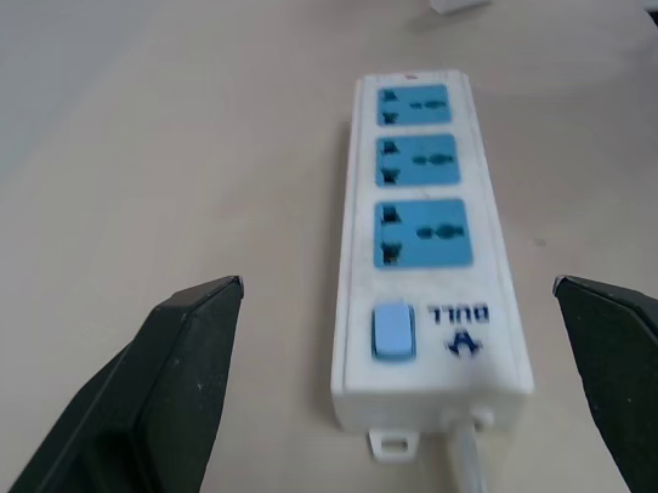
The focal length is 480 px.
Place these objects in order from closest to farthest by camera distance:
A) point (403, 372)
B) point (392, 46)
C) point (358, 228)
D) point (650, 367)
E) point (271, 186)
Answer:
point (650, 367) → point (403, 372) → point (358, 228) → point (271, 186) → point (392, 46)

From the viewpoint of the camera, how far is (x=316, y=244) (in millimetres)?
214

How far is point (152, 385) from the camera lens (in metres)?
0.064

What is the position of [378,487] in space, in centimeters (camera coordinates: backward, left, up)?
(-14.4, -1.5, -7.4)

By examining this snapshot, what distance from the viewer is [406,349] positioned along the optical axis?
0.440ft

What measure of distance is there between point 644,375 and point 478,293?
0.249ft

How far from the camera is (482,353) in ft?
0.435

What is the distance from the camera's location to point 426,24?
0.338 m

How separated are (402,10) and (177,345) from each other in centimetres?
35.2

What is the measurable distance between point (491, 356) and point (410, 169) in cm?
8.5

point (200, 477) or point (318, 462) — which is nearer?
point (200, 477)

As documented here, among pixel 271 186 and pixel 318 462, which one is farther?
pixel 271 186

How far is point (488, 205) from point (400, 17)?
0.236 m

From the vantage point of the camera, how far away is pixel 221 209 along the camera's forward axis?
0.238 m

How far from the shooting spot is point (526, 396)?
0.415 ft

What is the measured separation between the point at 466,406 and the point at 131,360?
0.099 meters

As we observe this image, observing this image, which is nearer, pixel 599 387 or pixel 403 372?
pixel 599 387

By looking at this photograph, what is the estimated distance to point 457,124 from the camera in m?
0.204

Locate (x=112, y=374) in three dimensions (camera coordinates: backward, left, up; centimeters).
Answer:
(-6.6, 2.9, -1.8)

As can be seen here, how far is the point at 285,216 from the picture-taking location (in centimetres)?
22.9

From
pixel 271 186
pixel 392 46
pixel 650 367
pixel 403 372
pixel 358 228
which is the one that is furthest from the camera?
pixel 392 46

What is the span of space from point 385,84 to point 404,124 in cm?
3.4

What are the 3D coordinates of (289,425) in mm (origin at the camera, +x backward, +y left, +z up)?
(-161, 13, -61)
